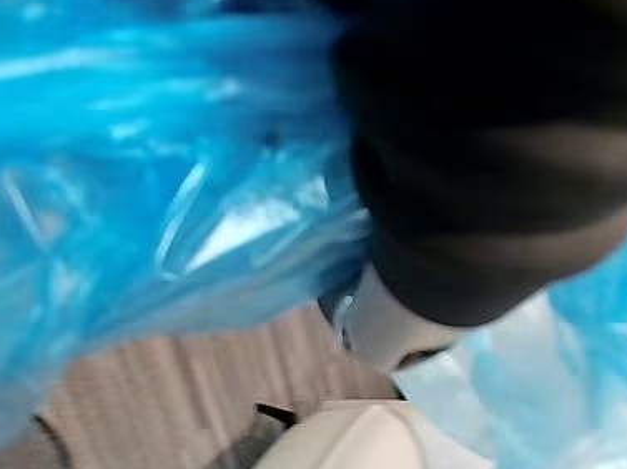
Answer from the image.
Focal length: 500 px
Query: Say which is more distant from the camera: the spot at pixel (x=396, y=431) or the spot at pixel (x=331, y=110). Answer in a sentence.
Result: Of the spot at pixel (x=396, y=431) and the spot at pixel (x=331, y=110), the more remote from the camera is the spot at pixel (x=396, y=431).
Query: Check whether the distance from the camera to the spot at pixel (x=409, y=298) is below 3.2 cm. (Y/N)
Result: N
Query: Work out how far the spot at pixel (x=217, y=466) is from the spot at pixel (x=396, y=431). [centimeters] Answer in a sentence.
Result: The 3D distance between the spot at pixel (x=217, y=466) and the spot at pixel (x=396, y=431) comes to 39.0 cm.
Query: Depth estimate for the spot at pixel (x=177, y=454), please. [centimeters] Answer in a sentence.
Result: The spot at pixel (x=177, y=454) lies at roughly 91.1 cm from the camera.
